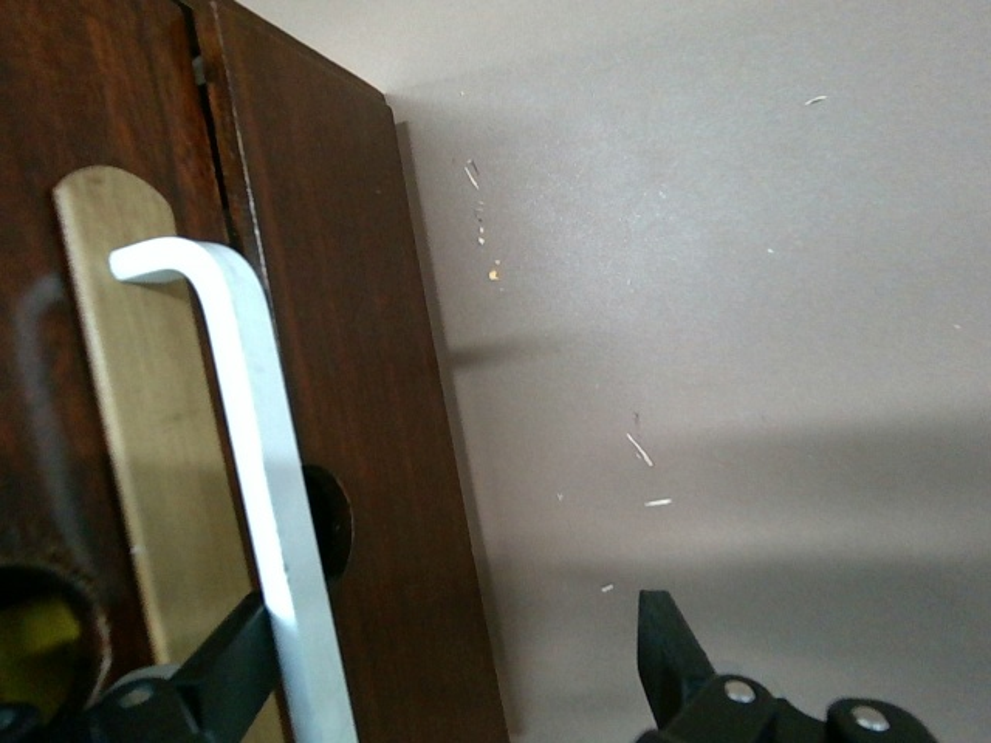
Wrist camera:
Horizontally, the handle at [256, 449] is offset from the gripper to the left.
